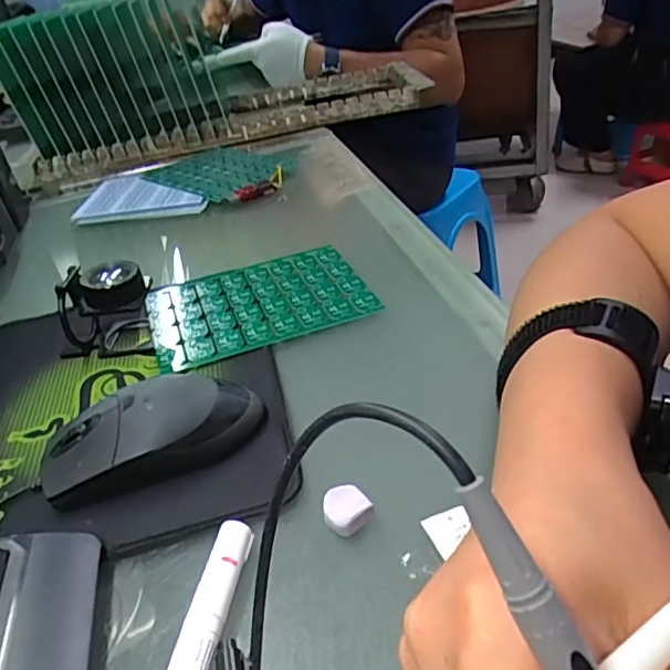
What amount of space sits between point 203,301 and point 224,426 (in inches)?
6.32

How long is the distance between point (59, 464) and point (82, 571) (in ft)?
0.213

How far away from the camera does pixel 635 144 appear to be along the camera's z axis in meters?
2.138

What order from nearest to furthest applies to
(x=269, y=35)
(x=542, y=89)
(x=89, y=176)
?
1. (x=89, y=176)
2. (x=269, y=35)
3. (x=542, y=89)

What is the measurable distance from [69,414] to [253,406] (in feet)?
0.409

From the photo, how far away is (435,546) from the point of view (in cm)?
26.0

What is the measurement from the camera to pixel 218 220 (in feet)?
1.958

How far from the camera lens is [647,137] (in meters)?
2.052

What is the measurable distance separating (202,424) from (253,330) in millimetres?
116

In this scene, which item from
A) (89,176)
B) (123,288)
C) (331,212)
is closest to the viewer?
(123,288)

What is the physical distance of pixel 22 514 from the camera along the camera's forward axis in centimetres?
30.6

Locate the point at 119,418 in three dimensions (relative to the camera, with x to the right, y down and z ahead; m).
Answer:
(-0.108, 0.042, 0.307)

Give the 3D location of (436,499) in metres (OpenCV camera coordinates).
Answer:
(0.046, 0.075, 0.279)

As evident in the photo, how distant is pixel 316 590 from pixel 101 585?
96mm

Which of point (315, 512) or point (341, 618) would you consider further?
point (315, 512)

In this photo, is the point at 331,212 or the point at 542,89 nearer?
the point at 331,212

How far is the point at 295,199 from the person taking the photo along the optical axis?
623 millimetres

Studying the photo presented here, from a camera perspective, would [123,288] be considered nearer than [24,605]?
No

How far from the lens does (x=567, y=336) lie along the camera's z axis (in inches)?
9.94

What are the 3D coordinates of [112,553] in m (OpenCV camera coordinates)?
(-0.102, 0.100, 0.280)

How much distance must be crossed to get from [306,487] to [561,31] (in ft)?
6.832

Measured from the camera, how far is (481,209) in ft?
4.413

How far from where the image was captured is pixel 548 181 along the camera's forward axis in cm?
203.7
